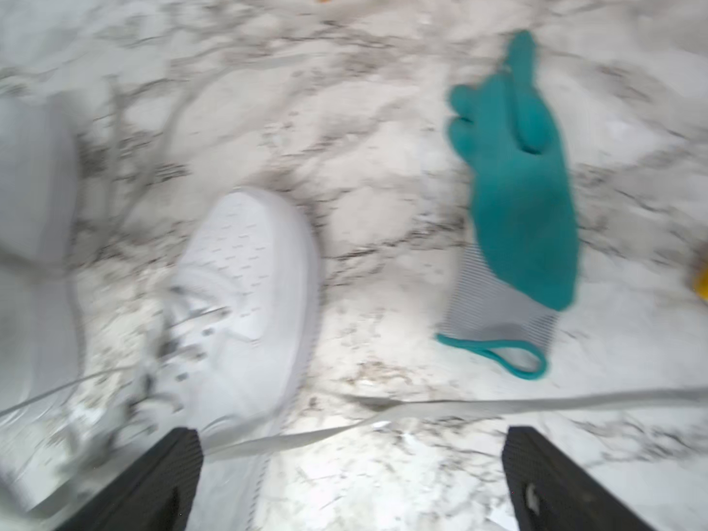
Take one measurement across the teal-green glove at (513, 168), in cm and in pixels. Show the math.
Actual size ≈ 20.7 cm
Edges: (503, 367), (521, 31)
Size in pixels = √((521 − 503)² + (367 − 31)²) = 336 px
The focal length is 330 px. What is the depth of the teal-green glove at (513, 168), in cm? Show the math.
Depth = focal length × actual size / size in pixels = 330 × 20.7 / 336 = 20.3 cm
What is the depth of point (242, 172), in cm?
28.4
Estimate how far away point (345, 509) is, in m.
0.218
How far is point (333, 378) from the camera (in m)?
0.235
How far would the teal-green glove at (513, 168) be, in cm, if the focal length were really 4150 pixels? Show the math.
Depth = focal length × actual size / size in pixels = 4150 × 20.7 / 336 = 255.7 cm
